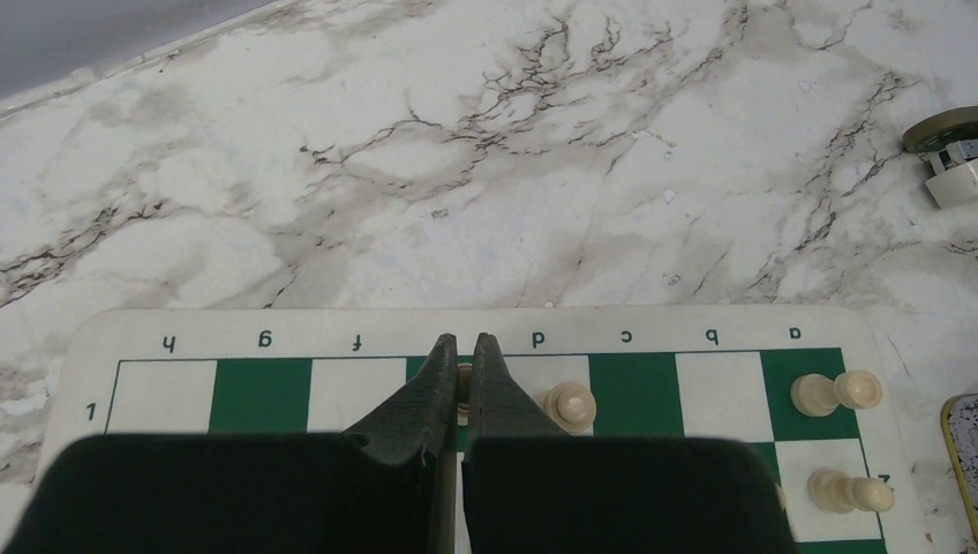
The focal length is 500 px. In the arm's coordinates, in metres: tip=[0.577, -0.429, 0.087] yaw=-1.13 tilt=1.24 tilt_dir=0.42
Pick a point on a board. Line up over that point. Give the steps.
Board: pixel (687, 368)
Spot straight below the gripper: (466, 379)
Offset right in the picture ≈ 0.092 m
Offset up in the picture ≈ 0.004 m
Picture right, in the arm's axes = (cos(yaw), sin(yaw)) = (cos(-1.13), sin(-1.13)) = (0.427, -0.904)
Picture up, in the arm's axes = (-sin(yaw), cos(yaw)) = (0.904, 0.427)
Move = offset right × picture right + offset up × picture up = 0.092 × (0.427, -0.904) + 0.004 × (0.904, 0.427) = (0.043, -0.081) m
New position = tip + move = (0.577, -0.429) + (0.043, -0.081) = (0.620, -0.510) m
Distance to move = √(0.043² + (-0.081)²) = 0.092 m
Lined up before the move (within 0.02 m)? 0.092 ≥ 0.02, so no
